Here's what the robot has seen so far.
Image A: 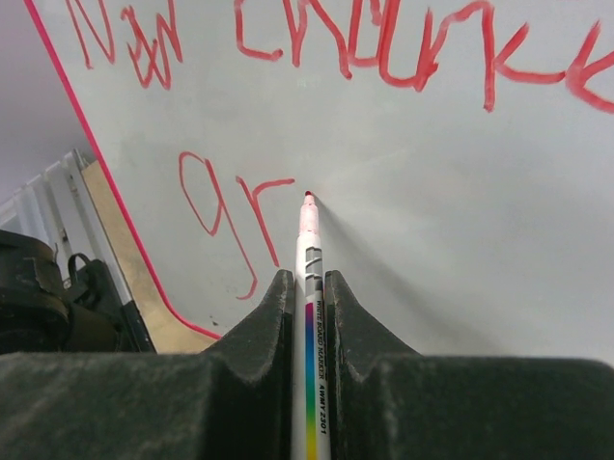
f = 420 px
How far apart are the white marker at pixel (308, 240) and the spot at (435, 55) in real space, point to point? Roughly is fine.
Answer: 77 millimeters.
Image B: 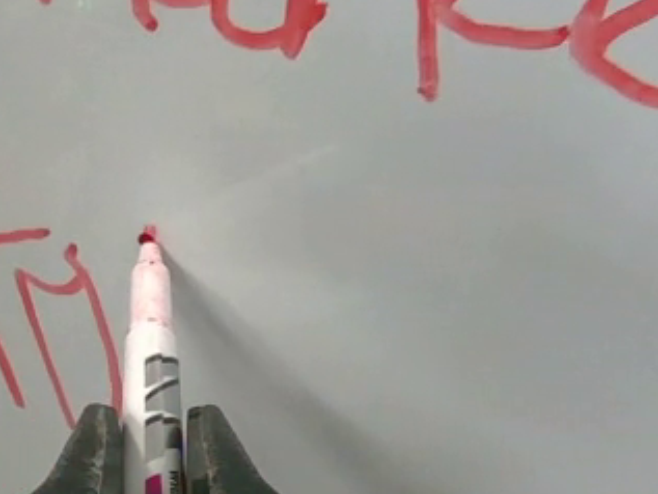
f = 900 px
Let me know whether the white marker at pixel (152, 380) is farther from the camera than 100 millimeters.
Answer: Yep.
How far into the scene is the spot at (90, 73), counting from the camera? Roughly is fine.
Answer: 166 millimeters.
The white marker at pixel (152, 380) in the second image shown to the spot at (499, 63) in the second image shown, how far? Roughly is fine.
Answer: 72 millimeters.
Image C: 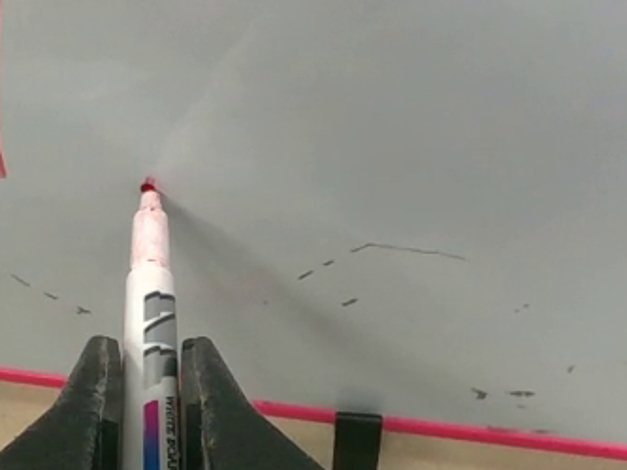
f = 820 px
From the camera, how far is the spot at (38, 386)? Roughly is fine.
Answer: 256 millimeters.
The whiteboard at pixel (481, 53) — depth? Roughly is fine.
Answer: 156 millimeters.
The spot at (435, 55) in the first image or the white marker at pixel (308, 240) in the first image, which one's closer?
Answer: The spot at (435, 55) in the first image.
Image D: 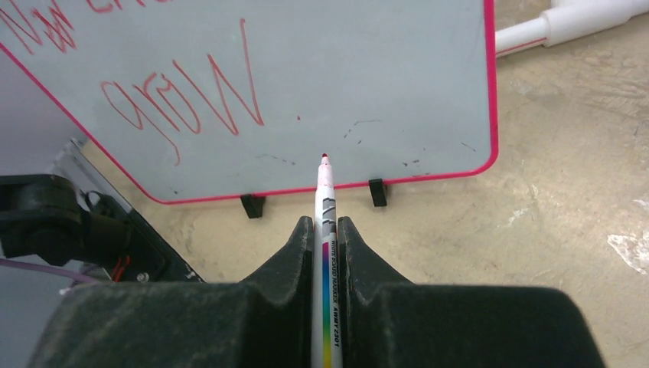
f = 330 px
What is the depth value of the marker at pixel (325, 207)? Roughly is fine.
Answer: 146 millimeters.
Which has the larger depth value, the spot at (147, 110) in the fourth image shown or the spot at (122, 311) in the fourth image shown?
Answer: The spot at (147, 110) in the fourth image shown.
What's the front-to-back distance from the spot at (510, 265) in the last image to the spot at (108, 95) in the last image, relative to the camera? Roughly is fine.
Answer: 43 millimeters.
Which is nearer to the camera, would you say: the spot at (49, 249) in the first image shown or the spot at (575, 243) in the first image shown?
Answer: The spot at (575, 243) in the first image shown.
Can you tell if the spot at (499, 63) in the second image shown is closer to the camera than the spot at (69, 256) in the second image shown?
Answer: Yep.
